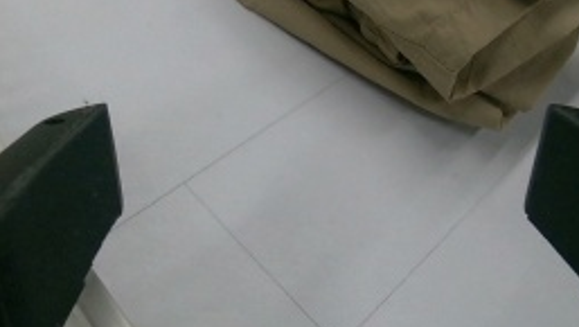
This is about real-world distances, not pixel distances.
Measured point to point, pixel (483, 1) and pixel (156, 280) are 170 mm apart.
Measured point to point, pixel (316, 73) and pixel (323, 100) are 19 mm apart.
Measured point to point, pixel (453, 136) and pixel (32, 213) are 212 mm apart.
Depth comparison of pixel (307, 64) and pixel (32, 213): the farther is pixel (307, 64).
Depth-wise, of pixel (316, 73) and pixel (483, 1), the nearer is pixel (483, 1).
Of pixel (323, 100) and pixel (156, 280), the one with the larger depth is pixel (323, 100).
The distance between the lens and pixel (453, 136) is 245 mm.
